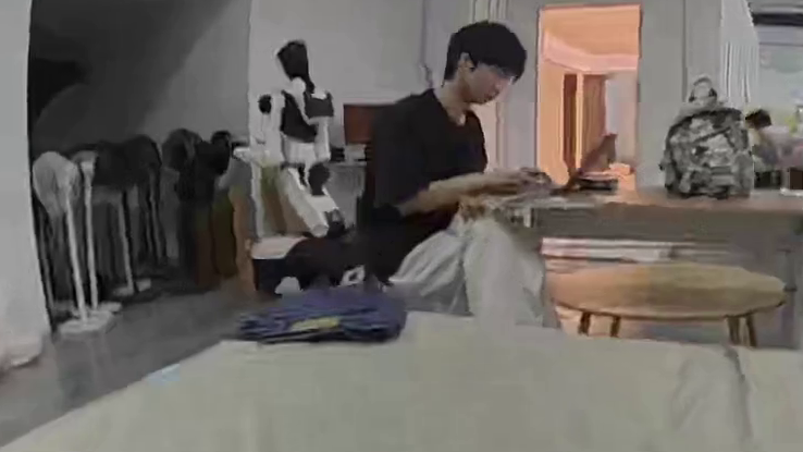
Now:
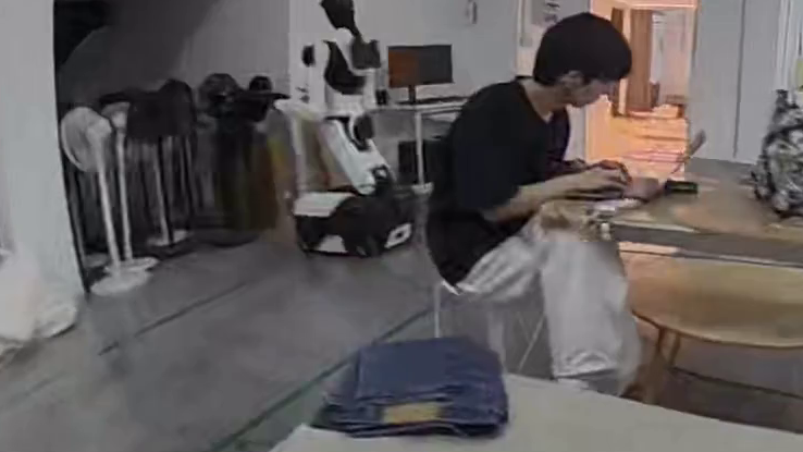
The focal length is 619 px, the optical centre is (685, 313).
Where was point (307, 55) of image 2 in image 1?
[264, 104]
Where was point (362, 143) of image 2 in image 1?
[316, 189]
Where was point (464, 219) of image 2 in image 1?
[388, 219]
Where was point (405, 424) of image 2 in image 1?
[308, 331]
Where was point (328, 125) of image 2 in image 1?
[283, 172]
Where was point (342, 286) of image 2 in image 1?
hidden
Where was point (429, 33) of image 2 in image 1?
[382, 92]
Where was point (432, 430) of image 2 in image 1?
[331, 336]
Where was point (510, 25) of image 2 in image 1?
hidden
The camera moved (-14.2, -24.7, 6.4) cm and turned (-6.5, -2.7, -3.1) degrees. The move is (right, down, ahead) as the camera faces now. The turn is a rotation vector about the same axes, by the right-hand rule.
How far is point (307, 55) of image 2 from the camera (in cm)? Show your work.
Match in image 1: (264, 104)
Lens distortion: too large to triangulate
Depth ≈ 279.0 cm
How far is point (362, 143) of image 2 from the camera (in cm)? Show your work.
Match in image 1: (316, 189)
Lens distortion: too large to triangulate
Depth ≈ 321.0 cm
